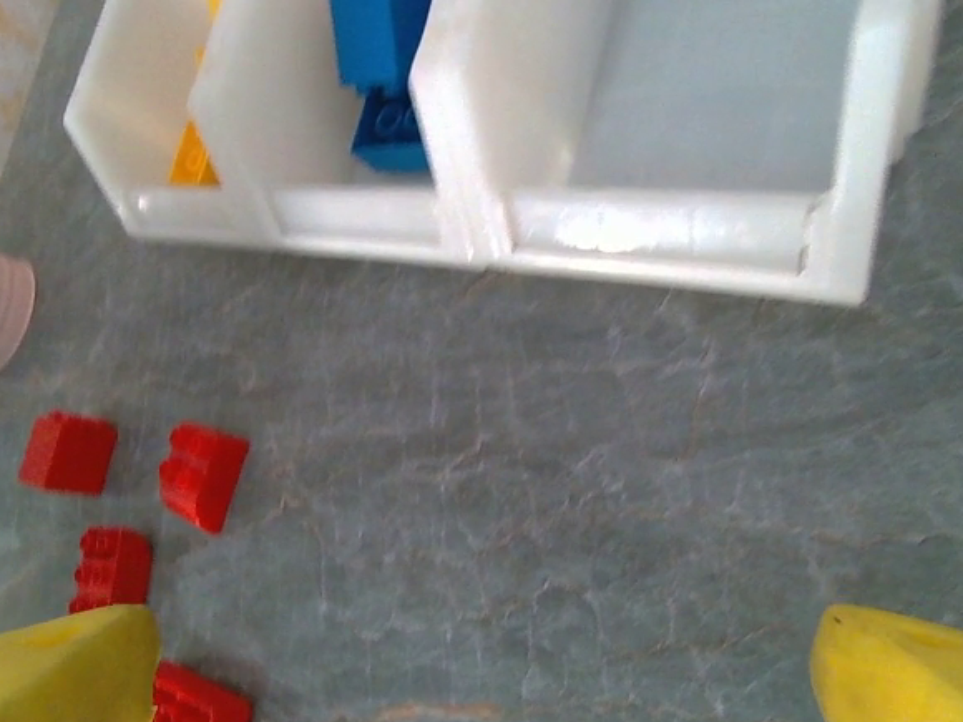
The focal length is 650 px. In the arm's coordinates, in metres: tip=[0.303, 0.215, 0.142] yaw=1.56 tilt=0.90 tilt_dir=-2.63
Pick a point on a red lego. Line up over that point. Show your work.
Red lego: pixel (203, 465)
Going straight down, the gripper lands at: (705, 610)
Gap right in the picture ≈ -0.217 m
Gap up in the picture ≈ 0.061 m
Picture right, in the arm's axes = (cos(yaw), sin(yaw)) = (cos(1.56), sin(1.56)) = (0.011, 1.000)
Picture up, in the arm's axes = (-sin(yaw), cos(yaw)) = (-1.000, 0.011)
Move = gap right × picture right + gap up × picture up = -0.217 × (0.011, 1.000) + 0.061 × (-1.000, 0.011) = (-0.063, -0.216) m
Target = tip + move = (0.303, 0.215) + (-0.063, -0.216) = (0.240, -0.001) m
Distance to move = √((-0.063)² + (-0.216)²) = 0.225 m
Lined up before moving (within 0.02 m)? 0.225 ≥ 0.02, so no
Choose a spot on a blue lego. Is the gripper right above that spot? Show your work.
Blue lego: pixel (387, 141)
Going straight down, the gripper lands at: (705, 610)
Gap right in the picture ≈ -0.108 m
Gap up in the picture ≈ 0.192 m
Picture right, in the arm's axes = (cos(yaw), sin(yaw)) = (cos(1.56), sin(1.56)) = (0.011, 1.000)
Picture up, in the arm's axes = (-sin(yaw), cos(yaw)) = (-1.000, 0.011)
Move = gap right × picture right + gap up × picture up = -0.108 × (0.011, 1.000) + 0.192 × (-1.000, 0.011) = (-0.193, -0.106) m
Target = tip + move = (0.303, 0.215) + (-0.193, -0.106) = (0.110, 0.109) m
Distance to move = √((-0.193)² + (-0.106)²) = 0.220 m
Lined up (within 0.02 m)? 0.220 ≥ 0.02, so no
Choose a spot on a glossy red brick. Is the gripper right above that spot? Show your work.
Glossy red brick: pixel (115, 568)
Going straight down, the gripper lands at: (705, 610)
Gap right in the picture ≈ -0.278 m
Gap up in the picture ≈ 0.015 m
Picture right, in the arm's axes = (cos(yaw), sin(yaw)) = (cos(1.56), sin(1.56)) = (0.011, 1.000)
Picture up, in the arm's axes = (-sin(yaw), cos(yaw)) = (-1.000, 0.011)
Move = gap right × picture right + gap up × picture up = -0.278 × (0.011, 1.000) + 0.015 × (-1.000, 0.011) = (-0.018, -0.278) m
Target = tip + move = (0.303, 0.215) + (-0.018, -0.278) = (0.285, -0.063) m
Distance to move = √((-0.018)² + (-0.278)²) = 0.279 m
Lined up (within 0.02 m)? 0.279 ≥ 0.02, so no
